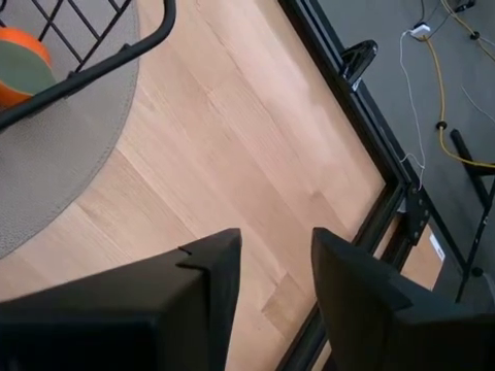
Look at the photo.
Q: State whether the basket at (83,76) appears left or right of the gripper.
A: That's left.
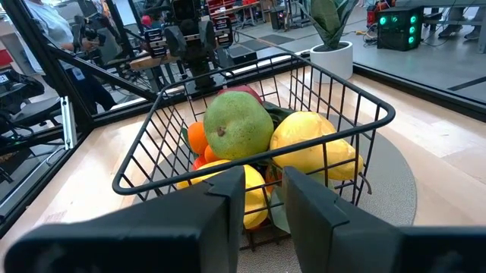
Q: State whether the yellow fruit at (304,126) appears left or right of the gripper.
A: That's right.
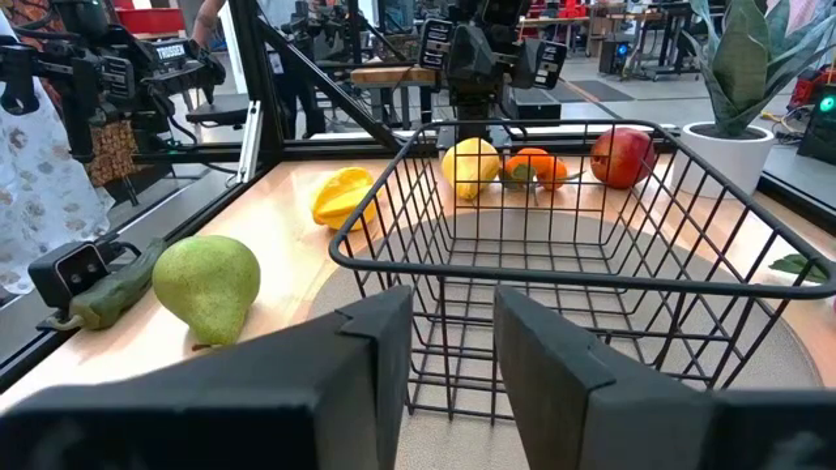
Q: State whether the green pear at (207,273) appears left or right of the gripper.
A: That's left.
